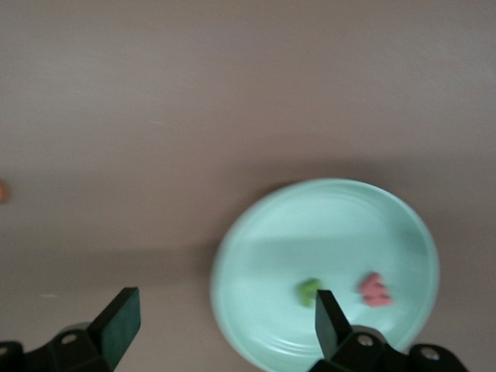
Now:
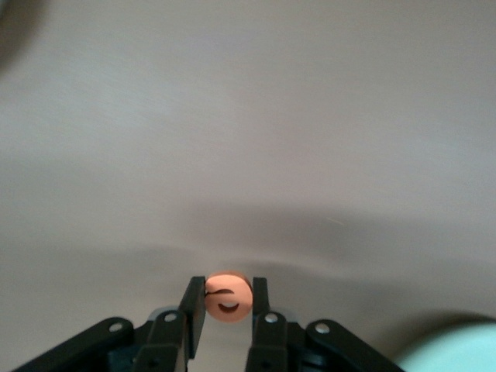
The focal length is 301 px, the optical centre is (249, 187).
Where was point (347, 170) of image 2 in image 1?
[152, 73]
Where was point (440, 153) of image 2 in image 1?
[233, 37]
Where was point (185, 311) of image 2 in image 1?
on the gripper
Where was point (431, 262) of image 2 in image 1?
[250, 140]
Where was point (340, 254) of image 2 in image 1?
[167, 150]
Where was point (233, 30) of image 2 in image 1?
out of view
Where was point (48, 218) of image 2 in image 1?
out of view
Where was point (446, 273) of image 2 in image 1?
[266, 148]
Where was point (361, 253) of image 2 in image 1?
[186, 145]
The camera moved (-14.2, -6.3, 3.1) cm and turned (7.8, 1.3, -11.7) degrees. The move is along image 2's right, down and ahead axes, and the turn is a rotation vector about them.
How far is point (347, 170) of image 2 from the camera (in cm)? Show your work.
Match in image 1: (152, 73)
Lens distortion: small
With the camera's turn undone = (152, 73) rotated by (-7.8, -1.3, 11.7) degrees = (169, 100)
Shift in x = 169 - 347 = -178 px
Pixels from centre = 169 - 249 = -80 px
Depth = (focal length × move right - pixels from centre × move ahead) / shift = (301 × (-14.2) - (-80) × 3.1) / (-178) = (-4274.2 - (-248)) / (-178) = -4026.2 / (-178) = 22.6 cm
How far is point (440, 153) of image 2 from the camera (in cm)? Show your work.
Match in image 1: (233, 37)
Lens distortion: small
With the camera's turn undone = (233, 37) rotated by (-7.8, -1.3, 11.7) degrees = (252, 84)
Shift in x = 252 - 440 = -188 px
Pixels from centre = 252 - 249 = 3 px
Depth = (focal length × move right - pixels from centre × move ahead) / shift = (301 × (-14.2) - 3 × 3.1) / (-188) = (-4274.2 - 9.3) / (-188) = -4283.5 / (-188) = 22.8 cm
